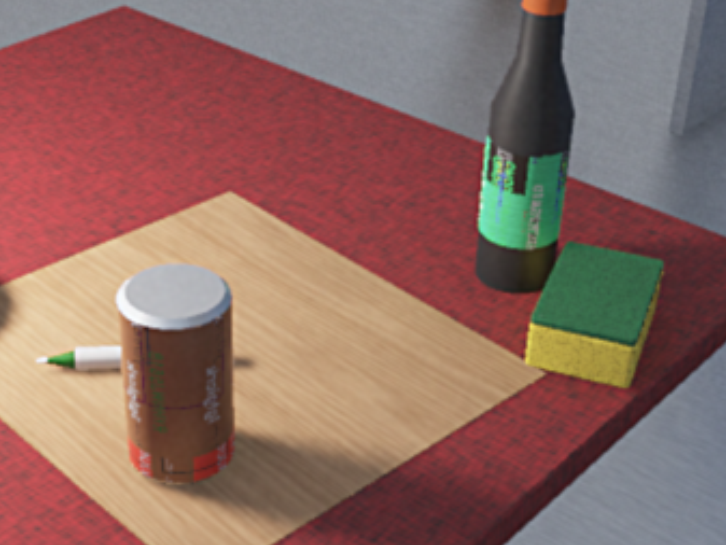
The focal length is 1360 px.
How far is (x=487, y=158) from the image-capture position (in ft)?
3.232

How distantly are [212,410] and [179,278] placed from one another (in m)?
0.080

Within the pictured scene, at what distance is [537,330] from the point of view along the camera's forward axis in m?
0.923

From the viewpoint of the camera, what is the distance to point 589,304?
36.83 inches

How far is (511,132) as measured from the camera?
95.4cm

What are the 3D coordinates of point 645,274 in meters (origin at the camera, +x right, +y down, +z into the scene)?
(0.200, 0.002, 0.971)

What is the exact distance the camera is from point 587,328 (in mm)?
911

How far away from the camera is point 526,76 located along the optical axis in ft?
3.088

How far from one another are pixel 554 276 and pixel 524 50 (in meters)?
0.159

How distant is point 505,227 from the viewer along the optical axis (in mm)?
993

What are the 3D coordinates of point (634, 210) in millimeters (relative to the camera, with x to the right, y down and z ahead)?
(225, -52, 1136)

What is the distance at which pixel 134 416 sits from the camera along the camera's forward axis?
0.804m

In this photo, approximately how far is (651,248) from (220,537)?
18.22 inches

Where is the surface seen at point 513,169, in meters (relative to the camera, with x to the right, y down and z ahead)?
(0.107, -0.073, 0.967)

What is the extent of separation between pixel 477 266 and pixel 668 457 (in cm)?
97.3

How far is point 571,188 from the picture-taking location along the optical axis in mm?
1163
